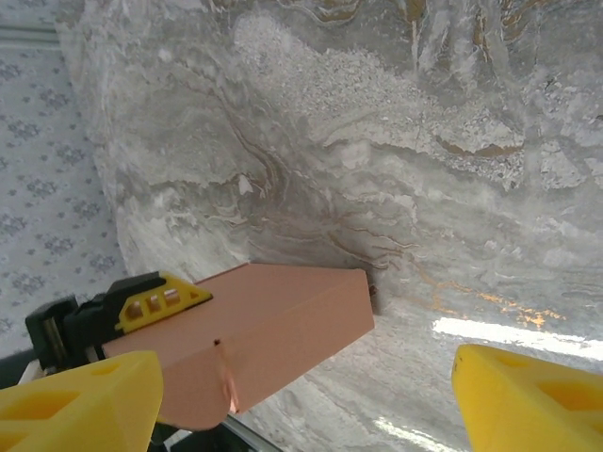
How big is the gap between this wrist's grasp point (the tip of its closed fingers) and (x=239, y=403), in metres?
0.088

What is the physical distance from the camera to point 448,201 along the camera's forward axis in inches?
7.35

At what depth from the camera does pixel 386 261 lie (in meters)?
0.228

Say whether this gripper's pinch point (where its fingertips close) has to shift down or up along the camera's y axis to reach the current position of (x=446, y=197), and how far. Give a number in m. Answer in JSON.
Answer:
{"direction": "up", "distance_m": 0.050}

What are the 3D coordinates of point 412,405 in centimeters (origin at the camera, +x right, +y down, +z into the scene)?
(7.2, 11.8, 24.1)

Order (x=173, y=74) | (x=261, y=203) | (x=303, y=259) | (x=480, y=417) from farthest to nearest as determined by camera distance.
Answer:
(x=173, y=74)
(x=261, y=203)
(x=303, y=259)
(x=480, y=417)

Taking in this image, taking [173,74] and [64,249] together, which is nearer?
[173,74]

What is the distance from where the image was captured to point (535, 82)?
0.146 meters

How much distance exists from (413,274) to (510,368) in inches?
5.54

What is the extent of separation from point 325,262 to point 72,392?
8.30 inches

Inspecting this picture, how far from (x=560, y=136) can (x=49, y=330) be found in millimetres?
266

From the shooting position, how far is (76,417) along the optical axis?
0.202 ft

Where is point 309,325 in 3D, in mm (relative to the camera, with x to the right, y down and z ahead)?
(4, 53, 197)

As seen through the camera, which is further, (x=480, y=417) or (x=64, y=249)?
(x=64, y=249)

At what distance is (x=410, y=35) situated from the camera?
0.180 meters

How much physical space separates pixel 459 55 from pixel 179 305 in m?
0.211

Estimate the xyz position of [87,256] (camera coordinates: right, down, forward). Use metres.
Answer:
(-0.440, 0.062, 0.746)

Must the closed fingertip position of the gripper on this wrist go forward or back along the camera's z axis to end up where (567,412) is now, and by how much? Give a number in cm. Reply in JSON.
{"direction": "back", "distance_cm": 3.4}

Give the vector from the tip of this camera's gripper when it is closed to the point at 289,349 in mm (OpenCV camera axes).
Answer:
(-8, 27, 94)

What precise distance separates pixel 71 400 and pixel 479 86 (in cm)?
18.1

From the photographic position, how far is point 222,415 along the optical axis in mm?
162

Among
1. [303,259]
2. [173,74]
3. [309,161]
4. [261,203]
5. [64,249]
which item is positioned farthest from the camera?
[64,249]

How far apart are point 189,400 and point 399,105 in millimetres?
174

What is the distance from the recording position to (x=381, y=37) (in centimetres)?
19.2

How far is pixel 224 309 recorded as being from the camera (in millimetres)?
216

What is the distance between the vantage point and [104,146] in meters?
0.649

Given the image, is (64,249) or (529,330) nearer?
(529,330)
